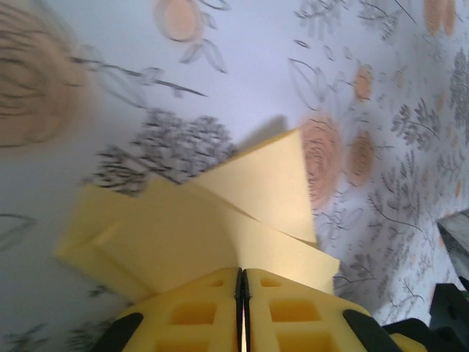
How do I reposition the tool tip sideways and up or down so it's aimed at the paper at (262, 182) (m)?
0.01 to the right, 0.03 up
Still short of the paper at (262, 182) after the jaws advance 0.031 metres straight ahead? (yes/no)
no
